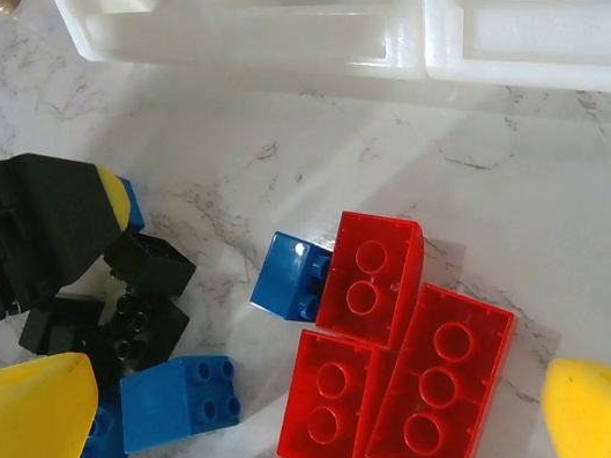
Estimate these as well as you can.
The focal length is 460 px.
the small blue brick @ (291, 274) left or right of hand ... left
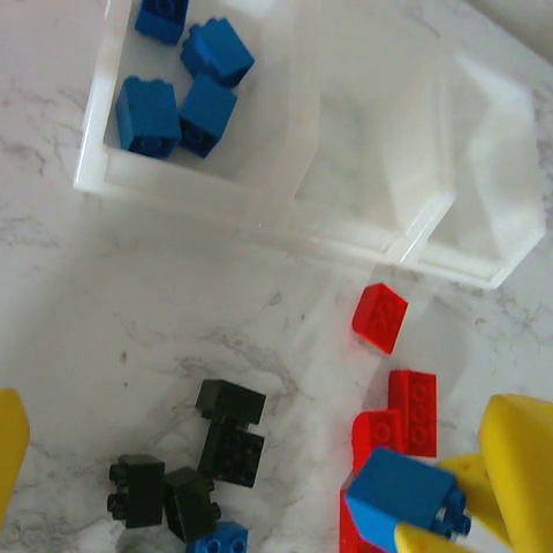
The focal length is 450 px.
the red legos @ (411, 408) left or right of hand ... right
